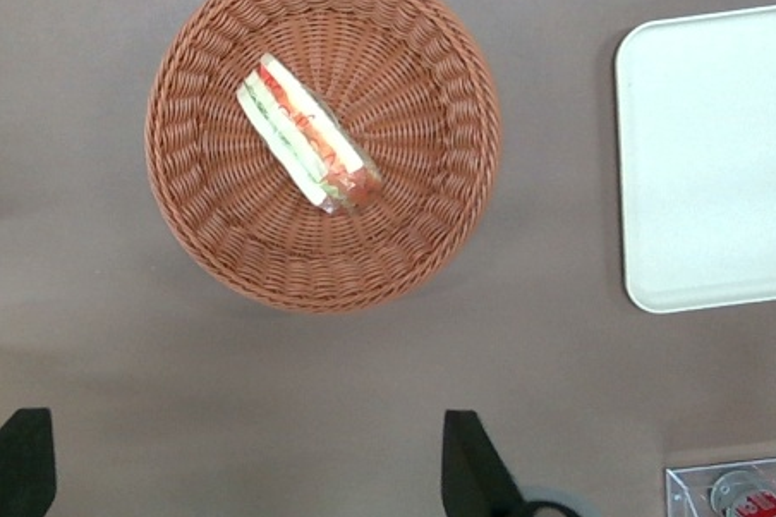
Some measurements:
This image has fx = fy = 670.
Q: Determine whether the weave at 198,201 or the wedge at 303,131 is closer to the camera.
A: The wedge.
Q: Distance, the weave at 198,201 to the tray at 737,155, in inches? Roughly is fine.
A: Approximately 19in.
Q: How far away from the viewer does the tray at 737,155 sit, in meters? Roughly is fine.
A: Approximately 0.60m.
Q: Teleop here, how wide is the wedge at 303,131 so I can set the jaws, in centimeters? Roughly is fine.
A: Approximately 5cm.
